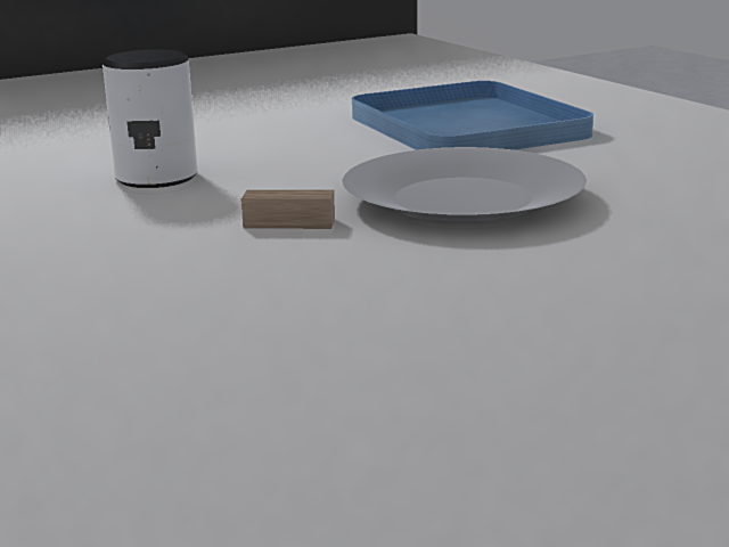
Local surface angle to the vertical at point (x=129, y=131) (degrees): 0 degrees
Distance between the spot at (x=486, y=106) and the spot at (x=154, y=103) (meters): 0.428 metres
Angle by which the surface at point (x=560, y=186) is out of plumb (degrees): 68 degrees
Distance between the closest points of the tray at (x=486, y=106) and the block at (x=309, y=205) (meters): 0.200 metres
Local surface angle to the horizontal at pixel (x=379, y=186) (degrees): 22 degrees
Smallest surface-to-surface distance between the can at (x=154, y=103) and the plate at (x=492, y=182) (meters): 0.149 metres
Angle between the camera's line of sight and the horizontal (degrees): 21 degrees
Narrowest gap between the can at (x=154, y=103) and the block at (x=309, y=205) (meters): 0.122 metres
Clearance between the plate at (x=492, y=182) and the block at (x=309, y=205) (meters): 0.013 metres
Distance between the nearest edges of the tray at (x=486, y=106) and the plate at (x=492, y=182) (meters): 0.035 metres
